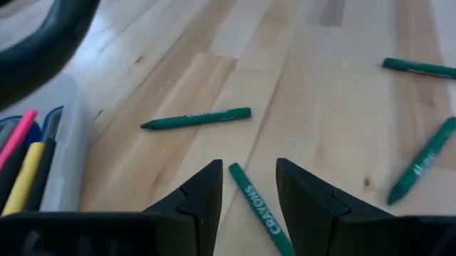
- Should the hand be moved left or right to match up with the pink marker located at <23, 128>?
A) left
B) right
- A
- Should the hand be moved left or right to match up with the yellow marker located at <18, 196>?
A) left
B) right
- A
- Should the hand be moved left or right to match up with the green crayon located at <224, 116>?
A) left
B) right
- A
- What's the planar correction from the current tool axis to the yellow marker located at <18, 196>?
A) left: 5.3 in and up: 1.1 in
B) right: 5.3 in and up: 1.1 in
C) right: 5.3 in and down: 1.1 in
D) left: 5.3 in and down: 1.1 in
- D
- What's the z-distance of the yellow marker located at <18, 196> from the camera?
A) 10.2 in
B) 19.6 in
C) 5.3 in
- C
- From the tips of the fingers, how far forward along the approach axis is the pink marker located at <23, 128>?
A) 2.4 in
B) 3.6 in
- A
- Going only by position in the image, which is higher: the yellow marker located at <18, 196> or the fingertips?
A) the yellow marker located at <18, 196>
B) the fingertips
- B
